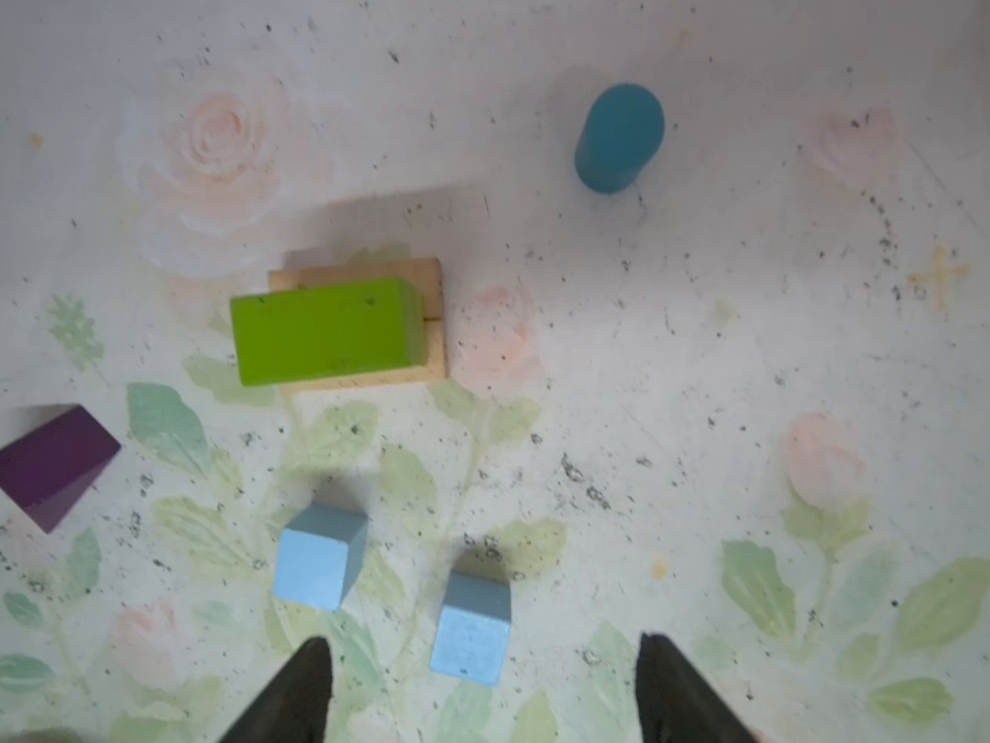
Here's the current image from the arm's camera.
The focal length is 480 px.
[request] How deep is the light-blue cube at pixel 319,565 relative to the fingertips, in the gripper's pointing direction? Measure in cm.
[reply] About 9.0 cm.
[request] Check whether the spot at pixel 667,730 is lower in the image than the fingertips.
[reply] Yes.
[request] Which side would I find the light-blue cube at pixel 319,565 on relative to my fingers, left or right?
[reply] Left.
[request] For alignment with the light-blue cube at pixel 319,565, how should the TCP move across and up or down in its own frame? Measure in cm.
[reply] Left by 6.8 cm and down by 6.6 cm.
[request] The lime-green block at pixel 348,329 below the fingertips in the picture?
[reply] No.
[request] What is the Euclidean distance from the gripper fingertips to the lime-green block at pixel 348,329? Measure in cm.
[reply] About 10.8 cm.
